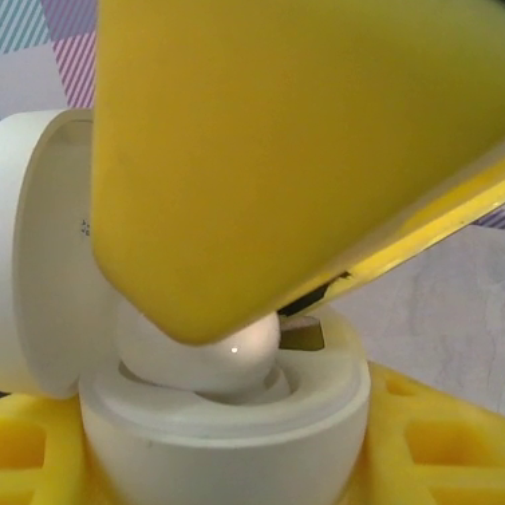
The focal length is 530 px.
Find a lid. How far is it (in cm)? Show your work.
Pixel: (32, 298)
Edges: (8, 118), (49, 395)
Size in the image = √((49 - 8)² + (395 - 118)²) = 280 px
Real size ≈ 3.4 cm
Distance from the camera = focal length · real size / size in the image = 530 · 3.4 / 280 = 6.4 cm
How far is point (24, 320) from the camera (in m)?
0.059
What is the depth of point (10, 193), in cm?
5.6
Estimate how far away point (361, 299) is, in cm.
49.8
